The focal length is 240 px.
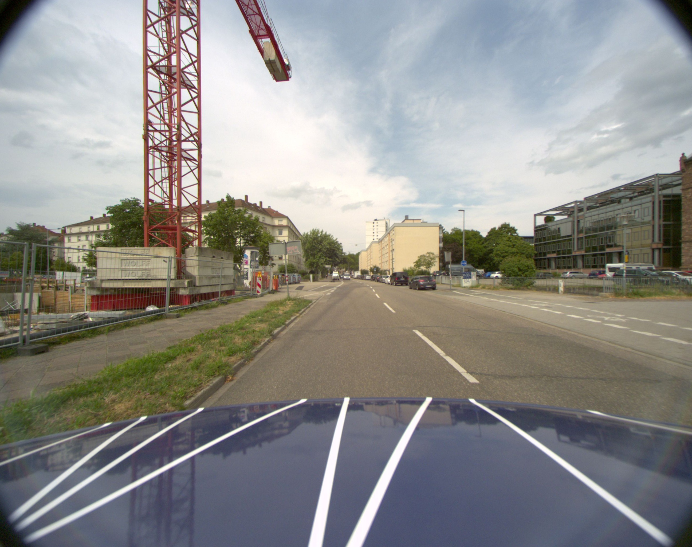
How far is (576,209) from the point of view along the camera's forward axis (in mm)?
53011

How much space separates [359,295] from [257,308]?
27.1ft

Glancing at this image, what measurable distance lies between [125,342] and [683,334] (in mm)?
13581

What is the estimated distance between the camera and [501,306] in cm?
1126

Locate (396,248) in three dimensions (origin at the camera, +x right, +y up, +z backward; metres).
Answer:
(13.96, 7.78, -68.77)

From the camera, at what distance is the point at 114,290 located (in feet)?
41.0

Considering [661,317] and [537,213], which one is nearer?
[661,317]

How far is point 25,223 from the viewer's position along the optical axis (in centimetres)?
7718

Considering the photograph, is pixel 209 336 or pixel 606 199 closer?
pixel 209 336

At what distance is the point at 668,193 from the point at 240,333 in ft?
211

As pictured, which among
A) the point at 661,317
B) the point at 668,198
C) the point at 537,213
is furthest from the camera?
the point at 537,213

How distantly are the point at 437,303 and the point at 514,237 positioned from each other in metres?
66.5

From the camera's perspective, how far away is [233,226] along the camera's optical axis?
2277 centimetres

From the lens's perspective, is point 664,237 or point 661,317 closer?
point 661,317

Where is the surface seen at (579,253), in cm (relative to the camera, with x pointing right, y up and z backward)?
(4975, 485, -5209)

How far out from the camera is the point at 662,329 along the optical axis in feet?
22.0

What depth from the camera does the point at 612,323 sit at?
7.43 metres

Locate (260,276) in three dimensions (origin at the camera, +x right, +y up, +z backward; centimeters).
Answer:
(-678, 0, -1908)

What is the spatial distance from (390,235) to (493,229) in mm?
29715

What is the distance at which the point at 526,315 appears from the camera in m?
8.62

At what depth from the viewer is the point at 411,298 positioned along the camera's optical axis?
1565 centimetres

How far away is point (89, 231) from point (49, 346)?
3775 inches

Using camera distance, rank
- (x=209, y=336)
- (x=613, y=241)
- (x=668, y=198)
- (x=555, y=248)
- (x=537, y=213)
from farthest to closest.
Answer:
(x=537, y=213) > (x=555, y=248) > (x=613, y=241) > (x=668, y=198) > (x=209, y=336)
